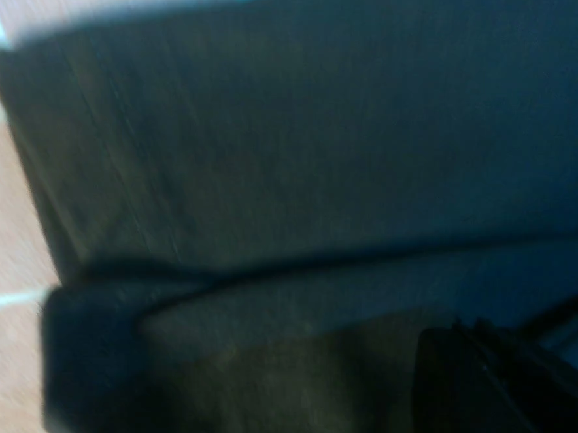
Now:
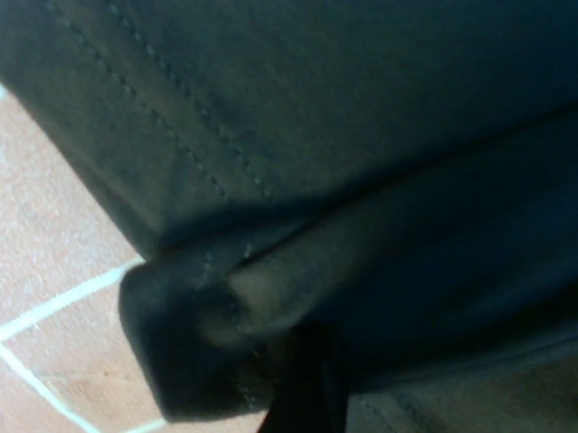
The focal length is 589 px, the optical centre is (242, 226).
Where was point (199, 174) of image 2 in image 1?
[135, 229]
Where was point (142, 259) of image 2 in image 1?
[61, 285]
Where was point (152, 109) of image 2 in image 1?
[115, 168]
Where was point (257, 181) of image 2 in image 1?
[178, 248]
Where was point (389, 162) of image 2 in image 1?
[280, 262]
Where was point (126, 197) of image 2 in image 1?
[68, 231]
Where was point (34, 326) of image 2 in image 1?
out of view
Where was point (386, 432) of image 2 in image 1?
out of view
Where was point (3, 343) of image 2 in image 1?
out of view
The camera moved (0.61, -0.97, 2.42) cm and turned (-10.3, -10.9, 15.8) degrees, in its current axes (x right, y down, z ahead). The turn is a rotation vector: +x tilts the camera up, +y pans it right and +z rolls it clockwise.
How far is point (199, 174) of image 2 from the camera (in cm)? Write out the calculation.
Match in image 1: (135, 229)
Lens distortion: small
Corrected for the turn = (135, 229) rotated by (10.3, 10.9, -15.8) degrees = (237, 138)
Shift in x = 237 - 199 = 38 px
Pixels from centre = 237 - 242 = -5 px
Depth = (focal length × move right - pixels from centre × move ahead) / shift = (589 × 0.61 - (-5) × 2.42) / 38 = (359.29 - (-12.1)) / 38 = 371.39 / 38 = 9.8 cm
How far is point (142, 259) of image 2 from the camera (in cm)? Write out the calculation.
Match in image 1: (61, 285)
Lens distortion: small
Corrected for the turn = (61, 285) rotated by (10.3, 10.9, -15.8) degrees = (185, 210)
Shift in y = 210 - 259 = -49 px
Pixels from centre = 210 - 226 = -16 px
Depth = (focal length × move down - pixels from centre × move ahead) / shift = (589 × (-0.97) - (-16) × 2.42) / (-49) = (-571.33 - (-38.72)) / (-49) = -532.61 / (-49) = 10.9 cm
